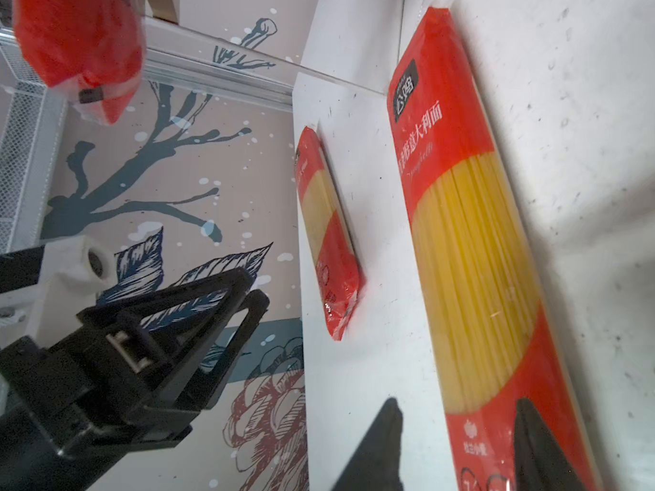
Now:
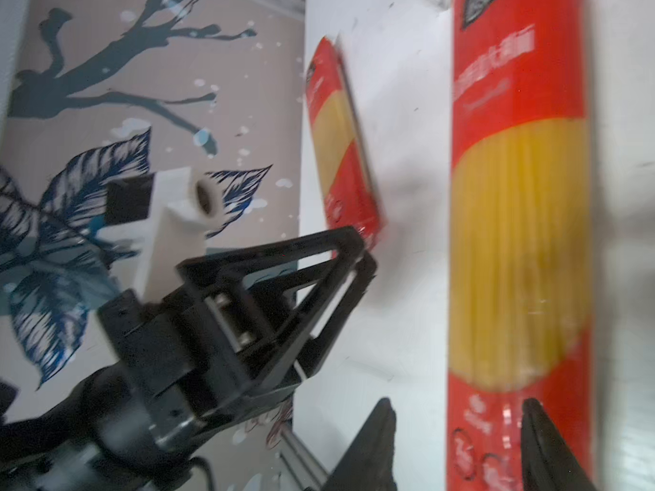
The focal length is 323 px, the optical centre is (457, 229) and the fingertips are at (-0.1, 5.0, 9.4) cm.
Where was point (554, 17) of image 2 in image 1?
[453, 96]
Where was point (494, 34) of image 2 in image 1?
[416, 116]
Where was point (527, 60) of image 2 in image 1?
[440, 125]
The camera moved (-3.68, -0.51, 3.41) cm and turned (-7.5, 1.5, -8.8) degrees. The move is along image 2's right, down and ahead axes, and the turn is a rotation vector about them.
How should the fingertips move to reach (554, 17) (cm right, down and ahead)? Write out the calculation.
In image 1: (453, 96)
Lens distortion: small
With the camera's turn undone = (453, 96) rotated by (7.5, -1.5, 8.8) degrees = (469, 44)
Shift in x = 469 - 554 = -85 px
Pixels from centre = 469 - 457 = 12 px
Depth = (focal length * move right - pixels from centre * move ahead) / shift = (323 * (-3.68) - 12 * 3.41) / (-85) = (-1188.64 - 40.92) / (-85) = -1229.56 / (-85) = 14.5 cm
Right of the camera ≈ 4.3 cm
Down from the camera ≈ -8.9 cm
From the fingertips = (right, down, depth) - fingertips = (4.3, -8.9, 14.5) - (-0.1, 5.0, 9.4) = (4.4, -13.9, 5.1) cm
Between the fingers? no
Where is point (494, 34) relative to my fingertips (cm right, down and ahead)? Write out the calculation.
In image 1: (416, 116)
Lens distortion: small
With the camera's turn undone = (416, 116) rotated by (7.5, -1.5, 8.8) degrees = (427, 60)
Shift in x = 427 - 494 = -67 px
Pixels from centre = 427 - 457 = -30 px
Depth = (focal length * move right - pixels from centre * move ahead) / shift = (323 * (-3.68) - (-30) * 3.41) / (-67) = (-1188.64 - (-102.3)) / (-67) = -1086.34 / (-67) = 16.2 cm
Right of the camera ≈ 1.8 cm
Down from the camera ≈ -9.1 cm
From the fingertips = (right, down, depth) - fingertips = (1.8, -9.1, 16.2) - (-0.1, 5.0, 9.4) = (1.9, -14.1, 6.8) cm
Between the fingers? no
